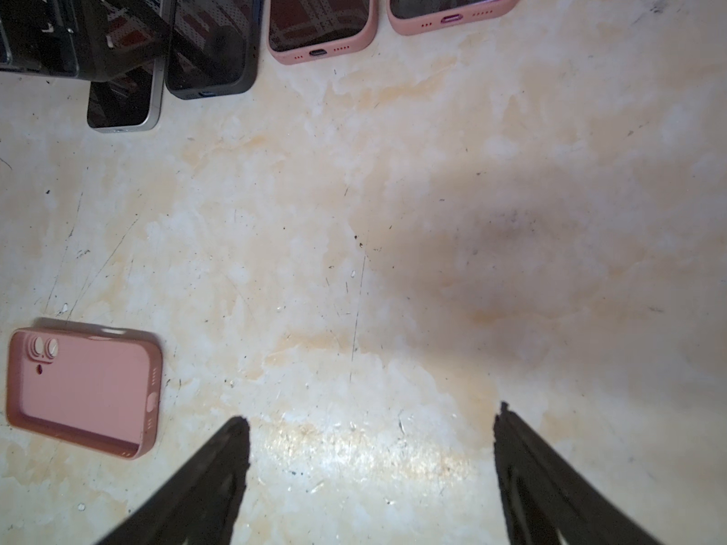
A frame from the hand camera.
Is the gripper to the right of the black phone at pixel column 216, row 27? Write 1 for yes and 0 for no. 1
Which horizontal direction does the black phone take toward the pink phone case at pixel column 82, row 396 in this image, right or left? left
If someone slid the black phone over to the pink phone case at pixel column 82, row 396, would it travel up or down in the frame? down
